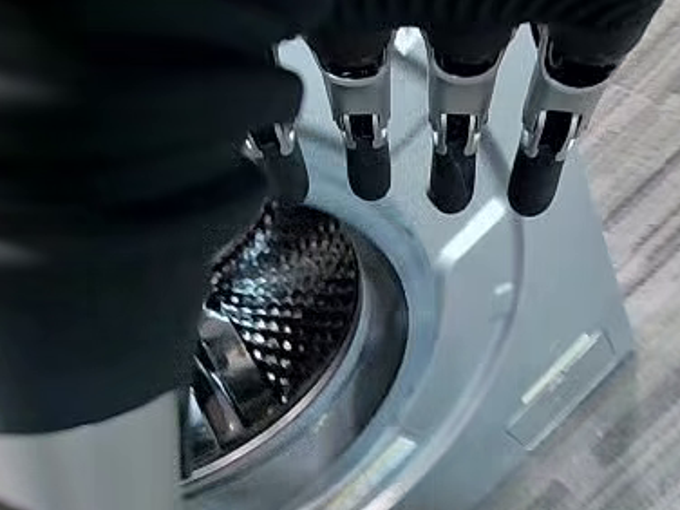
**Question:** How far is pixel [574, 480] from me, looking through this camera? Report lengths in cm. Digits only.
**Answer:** 55.7

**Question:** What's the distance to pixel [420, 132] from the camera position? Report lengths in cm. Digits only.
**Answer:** 32.1

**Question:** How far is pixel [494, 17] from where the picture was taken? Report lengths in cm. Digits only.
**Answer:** 8.6

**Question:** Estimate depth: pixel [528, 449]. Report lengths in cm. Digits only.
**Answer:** 55.7

